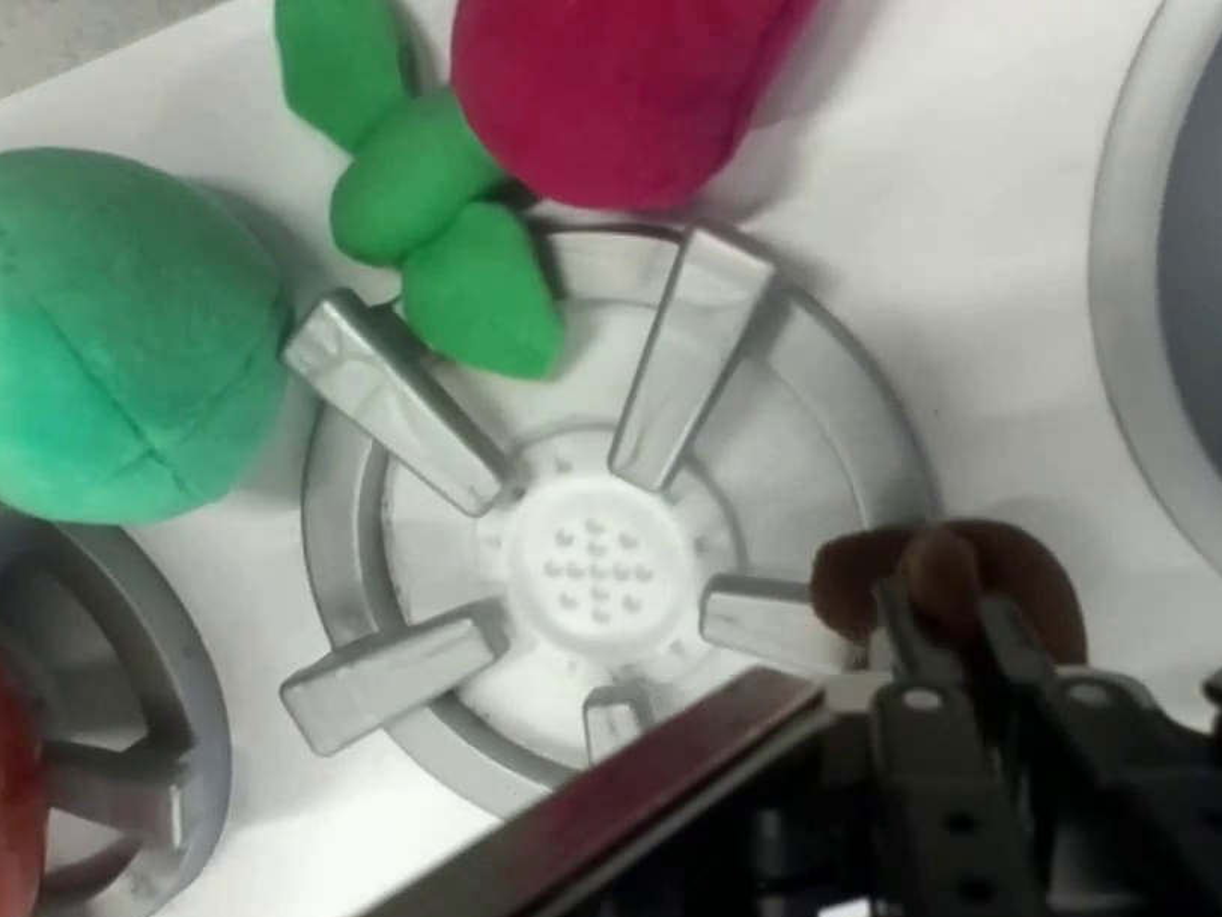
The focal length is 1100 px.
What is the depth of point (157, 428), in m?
0.185
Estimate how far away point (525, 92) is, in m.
0.170
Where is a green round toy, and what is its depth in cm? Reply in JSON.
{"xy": [86, 339], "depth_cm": 17.6}
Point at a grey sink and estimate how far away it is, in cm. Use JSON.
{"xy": [1133, 300], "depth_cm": 19.4}
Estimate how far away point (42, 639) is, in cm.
25.4
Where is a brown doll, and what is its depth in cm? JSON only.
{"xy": [1039, 583], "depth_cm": 17.3}
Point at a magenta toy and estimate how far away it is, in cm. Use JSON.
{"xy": [623, 92], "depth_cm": 16.6}
